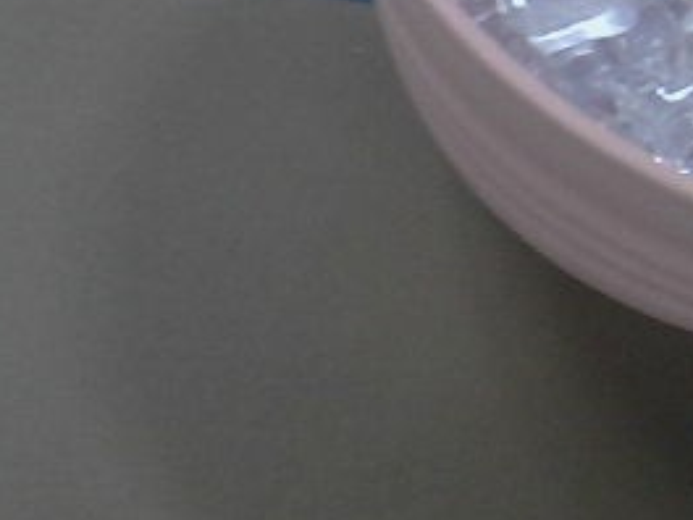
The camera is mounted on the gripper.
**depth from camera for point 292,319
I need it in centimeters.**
27.7

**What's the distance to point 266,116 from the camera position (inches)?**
12.0

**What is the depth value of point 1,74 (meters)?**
0.306

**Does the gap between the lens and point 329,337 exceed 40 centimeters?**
No.

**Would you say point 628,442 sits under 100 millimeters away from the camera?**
No.

